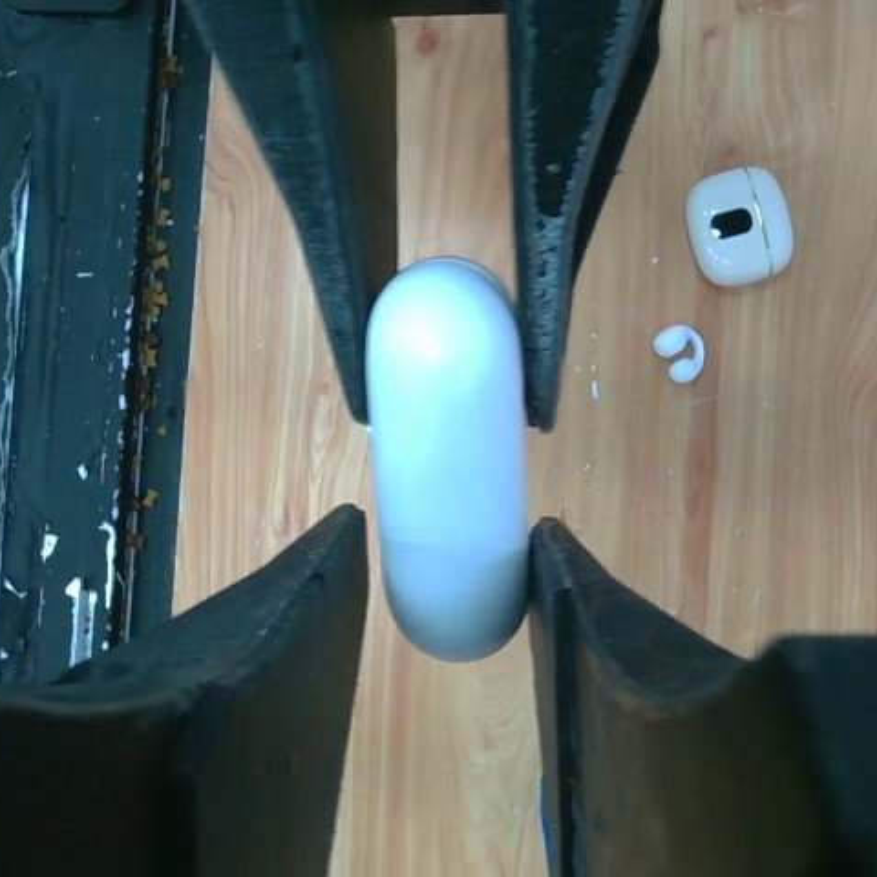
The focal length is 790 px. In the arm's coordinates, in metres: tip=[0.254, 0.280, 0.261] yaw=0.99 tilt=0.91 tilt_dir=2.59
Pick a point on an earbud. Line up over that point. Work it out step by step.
Earbud: pixel (675, 337)
Where the gripper would land: (445, 528)
Gap right in the image ≈ 0.089 m
Gap up in the image ≈ 0.072 m
Image right, in the arm's axes = (cos(yaw), sin(yaw)) = (cos(0.99), sin(0.99)) = (0.549, 0.836)
Image up, in the arm's axes = (-sin(yaw), cos(yaw)) = (-0.836, 0.549)
Move = gap right × image right + gap up × image up = 0.089 × (0.549, 0.836) + 0.072 × (-0.836, 0.549) = (-0.011, 0.114) m
New position = tip + move = (0.254, 0.280) + (-0.011, 0.114) = (0.243, 0.394) m
Length of the move = √((-0.011)² + 0.114²) = 0.115 m
Lined up before the move (within 0.02 m)? 0.115 ≥ 0.02, so no
